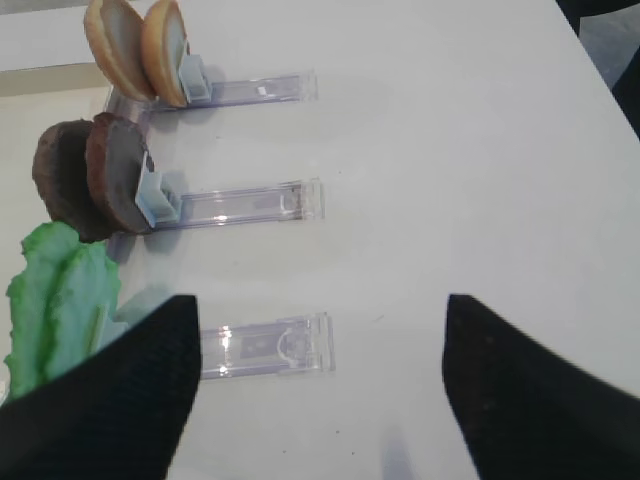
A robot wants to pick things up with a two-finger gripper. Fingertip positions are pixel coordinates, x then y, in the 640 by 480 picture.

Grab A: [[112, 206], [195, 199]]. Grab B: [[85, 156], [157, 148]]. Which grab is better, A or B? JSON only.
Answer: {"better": "B", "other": "finger_hits_object"}

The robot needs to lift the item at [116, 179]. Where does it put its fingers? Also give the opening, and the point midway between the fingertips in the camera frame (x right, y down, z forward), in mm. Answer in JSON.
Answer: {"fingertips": [[77, 169], [157, 159]], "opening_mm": 58, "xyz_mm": [-150, -44, 358]}

